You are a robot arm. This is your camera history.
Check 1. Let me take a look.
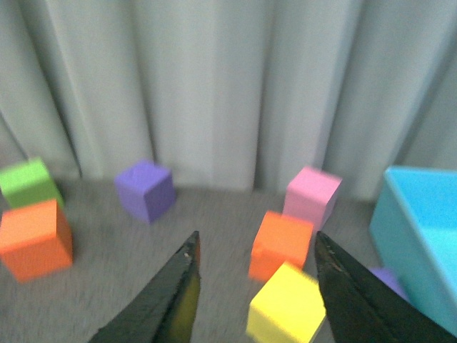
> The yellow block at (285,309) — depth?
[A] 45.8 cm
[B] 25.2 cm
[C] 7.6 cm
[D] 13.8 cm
B
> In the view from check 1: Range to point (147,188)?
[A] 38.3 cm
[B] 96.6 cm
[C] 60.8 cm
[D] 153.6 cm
A
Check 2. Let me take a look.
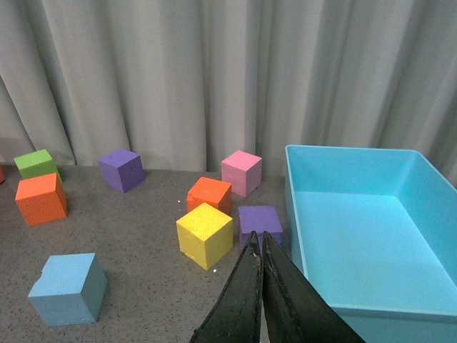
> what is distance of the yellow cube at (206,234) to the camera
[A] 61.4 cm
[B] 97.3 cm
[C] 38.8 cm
C
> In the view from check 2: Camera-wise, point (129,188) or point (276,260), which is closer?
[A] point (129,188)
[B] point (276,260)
B
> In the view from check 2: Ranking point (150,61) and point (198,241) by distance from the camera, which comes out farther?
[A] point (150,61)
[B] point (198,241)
A
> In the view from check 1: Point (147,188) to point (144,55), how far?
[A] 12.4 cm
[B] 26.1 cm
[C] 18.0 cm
C
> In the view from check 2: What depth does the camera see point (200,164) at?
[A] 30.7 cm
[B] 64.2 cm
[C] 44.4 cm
B
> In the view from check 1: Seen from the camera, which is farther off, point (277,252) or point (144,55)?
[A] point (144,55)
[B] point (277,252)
A
